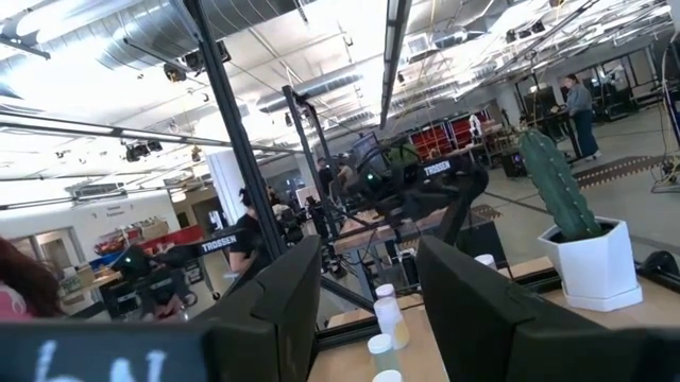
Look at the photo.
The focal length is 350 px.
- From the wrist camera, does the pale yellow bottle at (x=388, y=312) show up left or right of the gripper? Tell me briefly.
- Right, no doubt.
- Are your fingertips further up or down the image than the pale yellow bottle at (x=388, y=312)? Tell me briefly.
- The fingertips are further up in the image.
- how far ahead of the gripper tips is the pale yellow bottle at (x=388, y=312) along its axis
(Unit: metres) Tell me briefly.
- I'd say 0.269 meters.
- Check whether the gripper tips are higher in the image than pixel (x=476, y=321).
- Yes.
